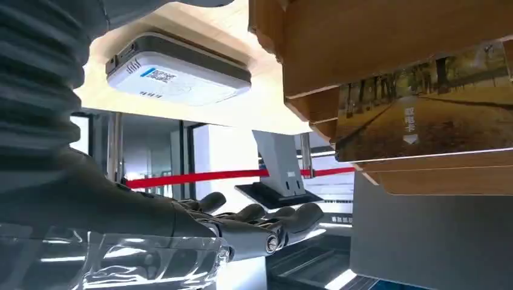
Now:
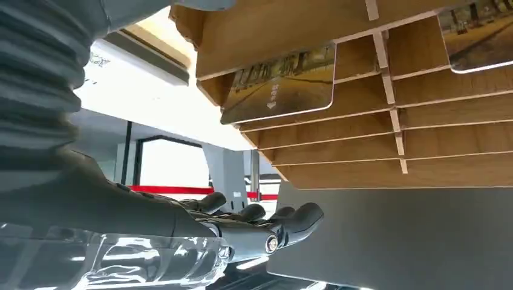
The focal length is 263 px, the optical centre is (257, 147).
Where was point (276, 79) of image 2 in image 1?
[408, 99]
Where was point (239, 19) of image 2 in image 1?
[335, 18]
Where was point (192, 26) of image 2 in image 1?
[272, 35]
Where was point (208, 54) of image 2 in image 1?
[298, 67]
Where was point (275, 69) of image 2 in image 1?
[401, 83]
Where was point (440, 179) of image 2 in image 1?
out of view
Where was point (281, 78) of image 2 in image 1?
[414, 98]
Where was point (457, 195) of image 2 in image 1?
out of view
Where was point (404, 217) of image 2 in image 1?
out of view
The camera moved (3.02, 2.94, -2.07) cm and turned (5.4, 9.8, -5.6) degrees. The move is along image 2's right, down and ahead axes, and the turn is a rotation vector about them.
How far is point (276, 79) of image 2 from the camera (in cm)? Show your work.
Same point in image 1: (408, 99)
Lens distortion: small
Without the rotation = (408, 99) rotated by (-5.4, -9.8, 5.6) degrees = (354, 138)
Disparity in x = 354 − 276 = 78 px
Pixels from centre = 354 − 257 = 97 px
Depth = (focal length × move right − pixels from centre × move ahead) / disparity = (263 × 3.02 − 97 × (-2.07)) / 78 = (794.26 − (-200.79)) / 78 = 995.05 / 78 = 12.8 cm
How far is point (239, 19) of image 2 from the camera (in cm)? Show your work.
Same point in image 1: (335, 18)
Lens distortion: small
Without the rotation = (335, 18) rotated by (-5.4, -9.8, 5.6) degrees = (296, 57)
Disparity in x = 296 − 239 = 57 px
Pixels from centre = 296 − 257 = 39 px
Depth = (focal length × move right − pixels from centre × move ahead) / disparity = (263 × 3.02 − 39 × (-2.07)) / 57 = (794.26 − (-80.73)) / 57 = 874.99 / 57 = 15.4 cm
